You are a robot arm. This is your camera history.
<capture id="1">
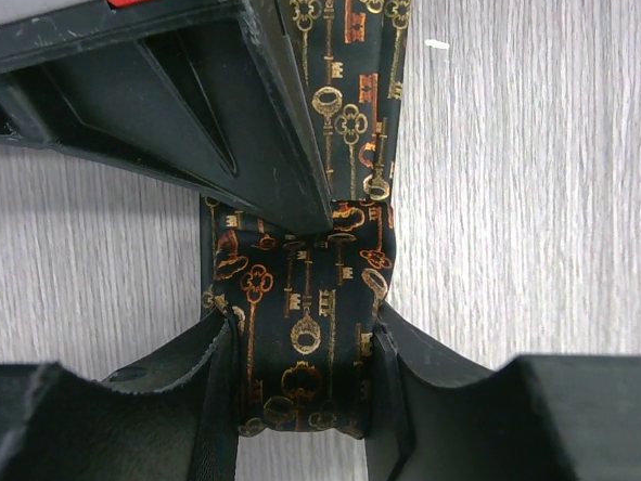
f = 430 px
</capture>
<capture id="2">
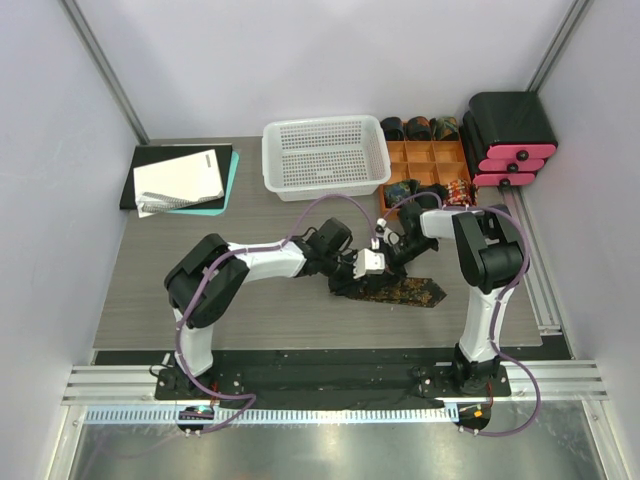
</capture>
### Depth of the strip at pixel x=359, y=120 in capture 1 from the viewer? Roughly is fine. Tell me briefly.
15 cm or so.

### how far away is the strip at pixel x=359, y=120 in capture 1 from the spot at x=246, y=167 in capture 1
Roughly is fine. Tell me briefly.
Roughly 5 cm.

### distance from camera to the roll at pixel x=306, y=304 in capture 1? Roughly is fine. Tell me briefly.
Roughly 12 cm.

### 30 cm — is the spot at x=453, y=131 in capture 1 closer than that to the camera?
yes

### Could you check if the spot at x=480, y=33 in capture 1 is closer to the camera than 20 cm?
yes

